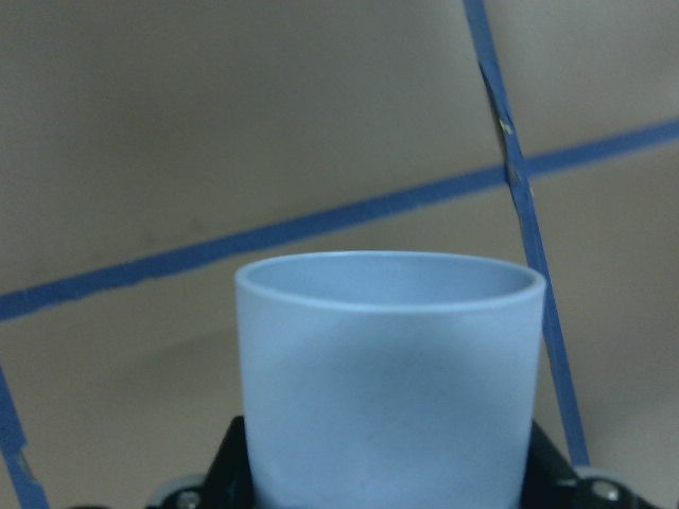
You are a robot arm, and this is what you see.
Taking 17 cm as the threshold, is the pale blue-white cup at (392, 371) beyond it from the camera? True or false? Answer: False.
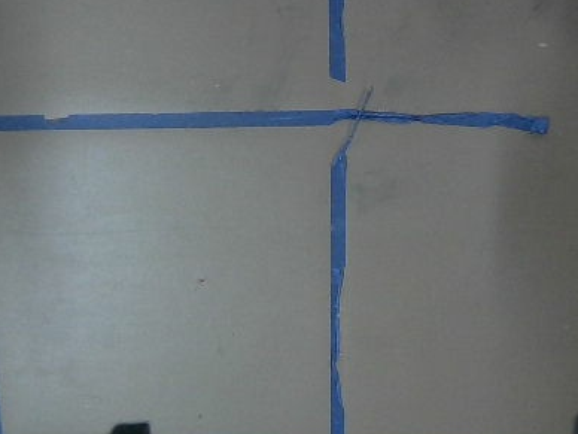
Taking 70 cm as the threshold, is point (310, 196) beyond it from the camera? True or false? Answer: False.
